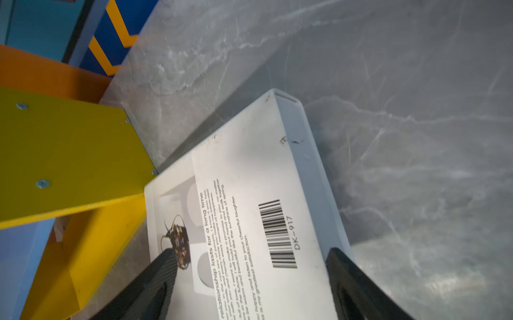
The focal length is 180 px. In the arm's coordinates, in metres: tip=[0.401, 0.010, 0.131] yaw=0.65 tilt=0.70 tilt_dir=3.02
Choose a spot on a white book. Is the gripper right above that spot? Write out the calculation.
White book: pixel (241, 206)
Going straight down, the gripper lands at: (274, 233)
Gap right in the image: about -0.030 m
Gap up in the image: about 0.013 m
Image right, in the arm's axes = (cos(yaw), sin(yaw)) = (cos(0.65), sin(0.65)) = (0.796, 0.605)
Image up, in the arm's axes = (-sin(yaw), cos(yaw)) = (-0.605, 0.796)
Move = gap right * image right + gap up * image up = -0.030 * (0.796, 0.605) + 0.013 * (-0.605, 0.796) = (-0.032, -0.008) m
Target = tip + move = (0.401, 0.010) + (-0.032, -0.008) = (0.369, 0.002) m
Length of the move = sqrt((-0.032)^2 + (-0.008)^2) = 0.033 m
Lined up (within 0.02 m)? 0.033 >= 0.02, so no
